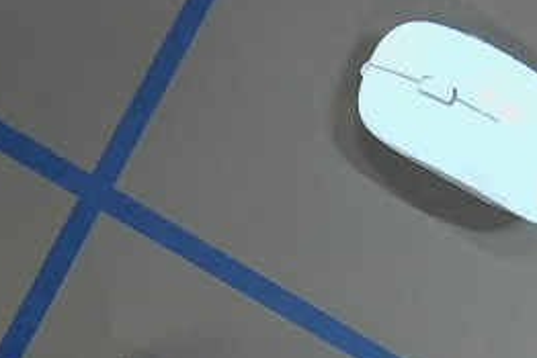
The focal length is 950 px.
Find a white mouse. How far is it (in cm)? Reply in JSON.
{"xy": [453, 103], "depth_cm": 38.5}
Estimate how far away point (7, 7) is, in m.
0.35
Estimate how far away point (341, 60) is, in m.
0.40
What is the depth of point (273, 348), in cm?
38.5
